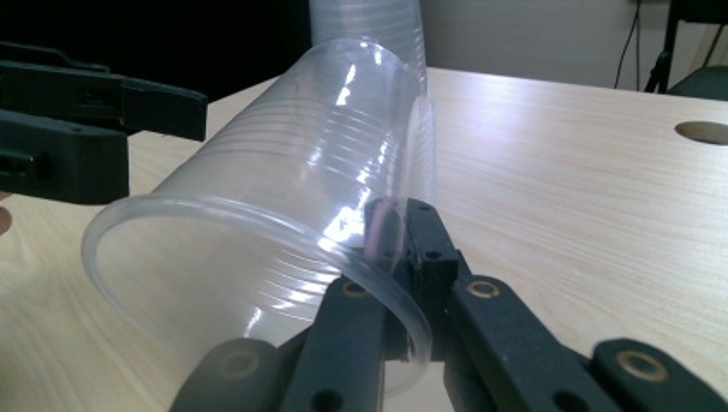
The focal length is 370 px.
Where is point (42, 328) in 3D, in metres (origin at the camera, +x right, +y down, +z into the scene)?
(-0.198, 0.076, 0.228)

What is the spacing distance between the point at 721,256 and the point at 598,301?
8.6cm

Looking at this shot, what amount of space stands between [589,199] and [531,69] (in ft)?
4.393

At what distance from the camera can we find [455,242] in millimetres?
251

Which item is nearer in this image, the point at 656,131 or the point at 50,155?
the point at 50,155

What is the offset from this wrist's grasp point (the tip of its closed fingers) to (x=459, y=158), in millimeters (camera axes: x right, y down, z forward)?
(78, -49, 226)

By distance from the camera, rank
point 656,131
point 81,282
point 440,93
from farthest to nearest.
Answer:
1. point 440,93
2. point 656,131
3. point 81,282

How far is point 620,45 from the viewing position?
1.183 meters

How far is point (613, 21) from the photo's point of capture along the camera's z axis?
1167mm

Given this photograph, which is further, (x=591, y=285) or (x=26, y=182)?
(x=591, y=285)

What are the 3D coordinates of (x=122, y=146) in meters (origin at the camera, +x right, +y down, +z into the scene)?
(-0.074, -0.018, 0.114)

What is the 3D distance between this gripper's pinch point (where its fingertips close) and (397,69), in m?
0.091

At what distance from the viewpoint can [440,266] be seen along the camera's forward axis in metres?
0.078

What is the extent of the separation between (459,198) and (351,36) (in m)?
0.160

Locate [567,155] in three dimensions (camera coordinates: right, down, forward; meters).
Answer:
(0.178, -0.044, 0.324)

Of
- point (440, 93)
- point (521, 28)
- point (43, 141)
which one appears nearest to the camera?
point (43, 141)

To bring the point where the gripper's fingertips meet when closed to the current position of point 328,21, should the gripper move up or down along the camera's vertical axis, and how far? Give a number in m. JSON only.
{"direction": "up", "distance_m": 0.093}

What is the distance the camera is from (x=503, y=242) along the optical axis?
24.6 cm

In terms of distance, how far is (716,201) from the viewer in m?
0.255

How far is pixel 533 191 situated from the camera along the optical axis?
287 mm

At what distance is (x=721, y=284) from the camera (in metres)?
0.202

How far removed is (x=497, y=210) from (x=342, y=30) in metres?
0.171

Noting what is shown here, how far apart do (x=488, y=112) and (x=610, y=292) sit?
258 millimetres

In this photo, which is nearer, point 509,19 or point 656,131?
point 656,131

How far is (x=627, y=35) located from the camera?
1.160m

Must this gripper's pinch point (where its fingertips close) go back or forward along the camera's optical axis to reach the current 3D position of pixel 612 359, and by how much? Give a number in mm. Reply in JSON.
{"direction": "back", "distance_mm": 58}

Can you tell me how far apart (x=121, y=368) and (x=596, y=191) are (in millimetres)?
331
